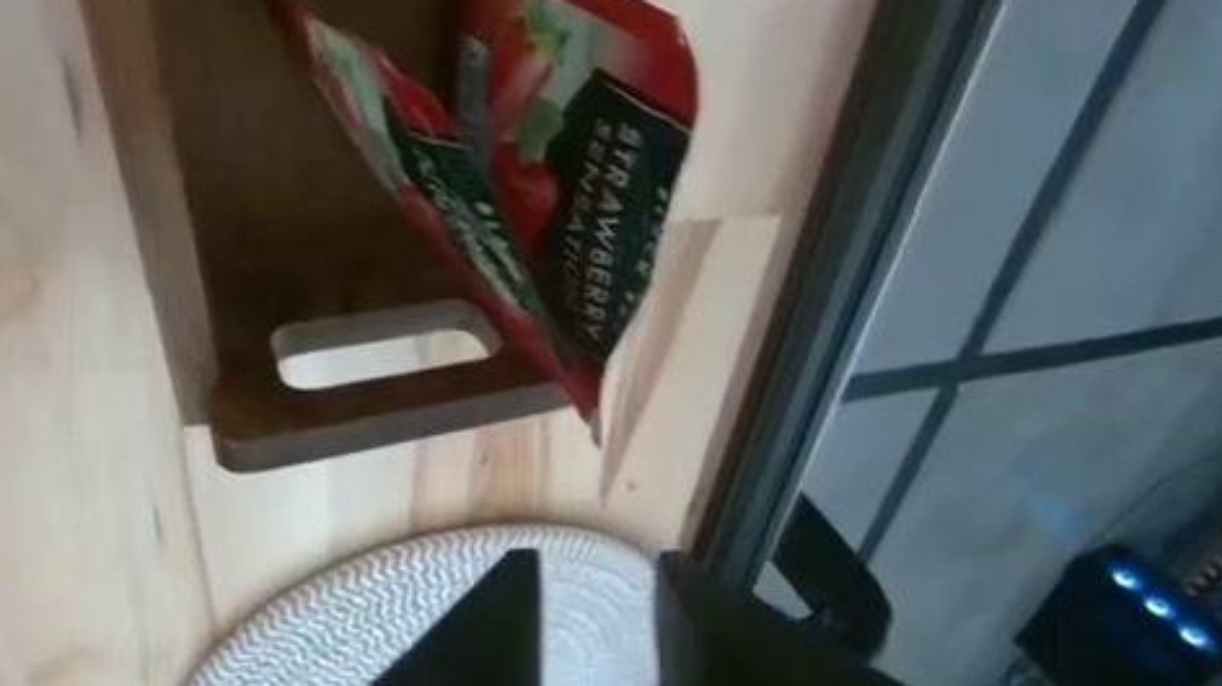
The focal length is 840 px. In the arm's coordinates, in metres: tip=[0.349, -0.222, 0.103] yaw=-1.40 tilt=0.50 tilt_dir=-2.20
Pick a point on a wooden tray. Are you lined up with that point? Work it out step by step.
Wooden tray: at (283, 244)
Spot straight below the gripper: (388, 210)
Gap right in the image ~ -0.024 m
Gap up in the image ~ -0.003 m
Image right, in the arm's axes = (cos(yaw), sin(yaw)) = (cos(-1.40), sin(-1.40)) = (0.170, -0.985)
Image up, in the arm's axes = (-sin(yaw), cos(yaw)) = (0.985, 0.170)
Move = gap right * image right + gap up * image up = -0.024 * (0.170, -0.985) + (-0.003) * (0.985, 0.170) = (-0.007, 0.023) m
Target = tip + move = (0.349, -0.222) + (-0.007, 0.023) = (0.342, -0.199) m
Length of the move = sqrt((-0.007)**2 + 0.023**2) = 0.024 m
Lined up (within 0.02 m)? 0.024 >= 0.02, so no
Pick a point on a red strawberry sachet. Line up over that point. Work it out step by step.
Red strawberry sachet: at (529, 179)
Spot straight below the gripper: (388, 210)
Gap right in the image ~ 0.014 m
Gap up in the image ~ 0.027 m
Image right, in the arm's axes = (cos(yaw), sin(yaw)) = (cos(-1.40), sin(-1.40)) = (0.170, -0.985)
Image up, in the arm's axes = (-sin(yaw), cos(yaw)) = (0.985, 0.170)
Move = gap right * image right + gap up * image up = 0.014 * (0.170, -0.985) + 0.027 * (0.985, 0.170) = (0.029, -0.009) m
Target = tip + move = (0.349, -0.222) + (0.029, -0.009) = (0.378, -0.231) m
Length of the move = sqrt(0.029**2 + (-0.009)**2) = 0.030 m
Lined up before moving (within 0.02 m)? 0.030 >= 0.02, so no
